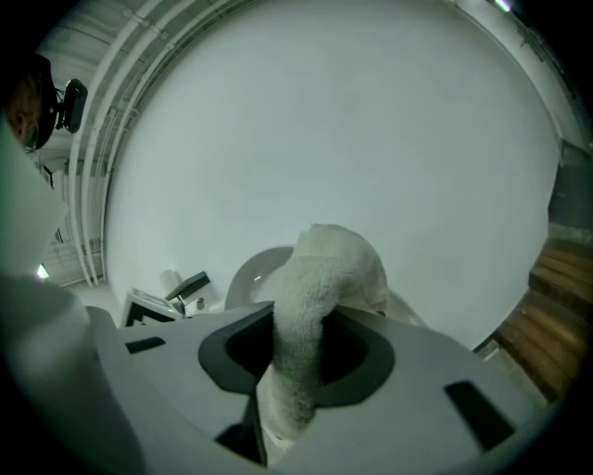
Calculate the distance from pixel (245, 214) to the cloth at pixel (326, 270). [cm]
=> 38 cm
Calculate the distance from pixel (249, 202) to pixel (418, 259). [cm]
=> 49 cm
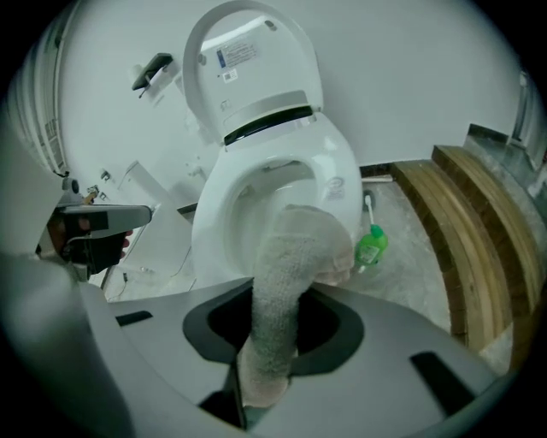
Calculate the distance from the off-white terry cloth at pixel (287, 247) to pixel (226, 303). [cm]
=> 5 cm
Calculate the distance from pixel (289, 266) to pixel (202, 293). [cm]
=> 6 cm
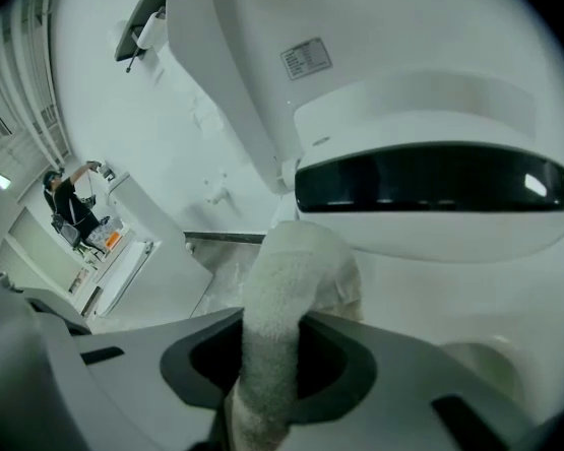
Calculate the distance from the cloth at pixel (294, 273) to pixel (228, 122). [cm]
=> 16 cm
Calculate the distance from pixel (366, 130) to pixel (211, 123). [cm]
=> 43 cm
